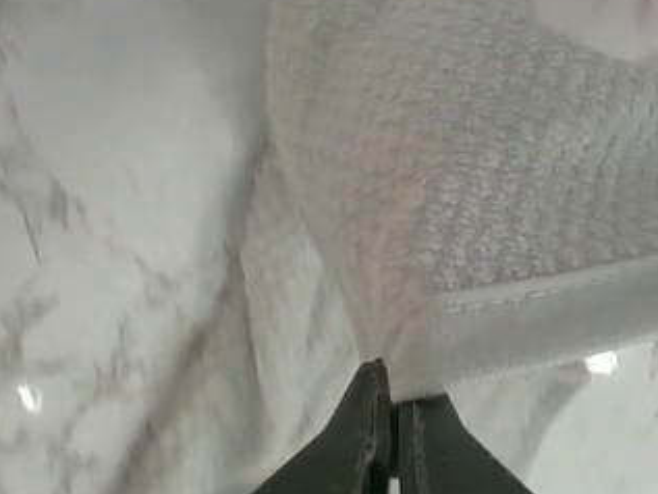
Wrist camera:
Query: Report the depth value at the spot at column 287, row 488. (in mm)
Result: Approx. 86 millimetres.
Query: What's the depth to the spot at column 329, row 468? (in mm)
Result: Approx. 92 millimetres.
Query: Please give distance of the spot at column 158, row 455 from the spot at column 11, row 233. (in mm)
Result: Approx. 84 millimetres.
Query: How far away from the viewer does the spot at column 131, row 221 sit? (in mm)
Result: Approx. 217 millimetres.
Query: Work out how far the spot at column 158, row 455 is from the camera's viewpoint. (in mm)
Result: Approx. 249 millimetres.
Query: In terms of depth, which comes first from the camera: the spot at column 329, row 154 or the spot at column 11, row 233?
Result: The spot at column 329, row 154.
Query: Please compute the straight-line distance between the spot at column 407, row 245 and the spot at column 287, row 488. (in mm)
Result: Approx. 65 millimetres.
